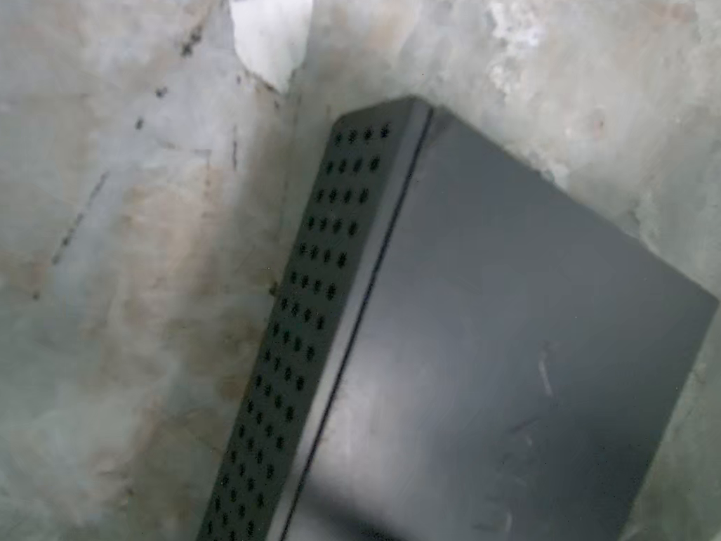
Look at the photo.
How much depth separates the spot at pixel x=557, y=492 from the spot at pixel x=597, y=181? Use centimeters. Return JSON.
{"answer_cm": 3.3}
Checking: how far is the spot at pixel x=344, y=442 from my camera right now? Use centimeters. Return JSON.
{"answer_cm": 7.7}
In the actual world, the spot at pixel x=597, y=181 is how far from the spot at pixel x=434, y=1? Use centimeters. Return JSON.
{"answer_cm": 6.6}
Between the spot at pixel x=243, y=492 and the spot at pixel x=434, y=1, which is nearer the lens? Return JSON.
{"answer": "spot at pixel x=243, y=492"}
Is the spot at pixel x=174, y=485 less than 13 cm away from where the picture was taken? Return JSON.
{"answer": true}
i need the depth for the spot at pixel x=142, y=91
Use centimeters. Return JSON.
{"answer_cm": 7.6}
